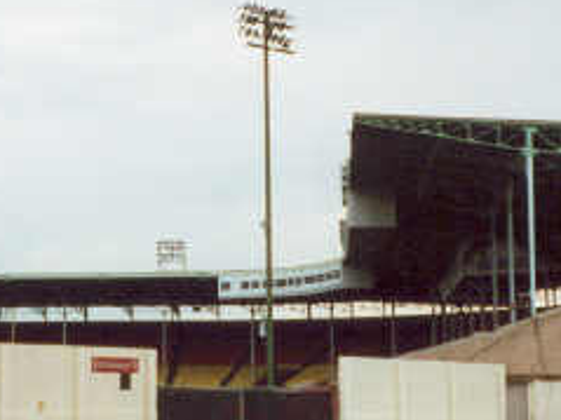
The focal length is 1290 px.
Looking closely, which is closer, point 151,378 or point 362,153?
point 151,378

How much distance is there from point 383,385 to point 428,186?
30.3 metres

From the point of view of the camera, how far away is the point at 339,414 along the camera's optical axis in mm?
46905

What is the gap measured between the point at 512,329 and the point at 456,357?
3.36m

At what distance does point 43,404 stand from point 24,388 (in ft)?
2.86

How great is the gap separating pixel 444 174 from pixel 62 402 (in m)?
35.1

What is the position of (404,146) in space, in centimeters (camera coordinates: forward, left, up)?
(6746, -642, 331)

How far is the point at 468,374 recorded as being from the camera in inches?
1974

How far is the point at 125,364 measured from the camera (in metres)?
45.6

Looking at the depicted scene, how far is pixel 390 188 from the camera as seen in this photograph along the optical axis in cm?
7662

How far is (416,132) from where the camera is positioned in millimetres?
64117

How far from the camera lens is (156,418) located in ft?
153

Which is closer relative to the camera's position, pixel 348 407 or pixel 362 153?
pixel 348 407

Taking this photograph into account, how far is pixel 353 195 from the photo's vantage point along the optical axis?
77378 mm

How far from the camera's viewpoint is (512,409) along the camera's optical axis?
68.6m

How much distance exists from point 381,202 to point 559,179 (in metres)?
10.3

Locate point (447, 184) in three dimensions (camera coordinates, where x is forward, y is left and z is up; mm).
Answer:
(75947, -9651, 1534)

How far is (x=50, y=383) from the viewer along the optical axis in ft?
144

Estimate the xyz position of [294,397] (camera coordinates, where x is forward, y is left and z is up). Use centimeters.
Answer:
(4939, -50, -707)

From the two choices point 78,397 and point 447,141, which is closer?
point 78,397

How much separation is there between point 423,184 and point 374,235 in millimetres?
6322
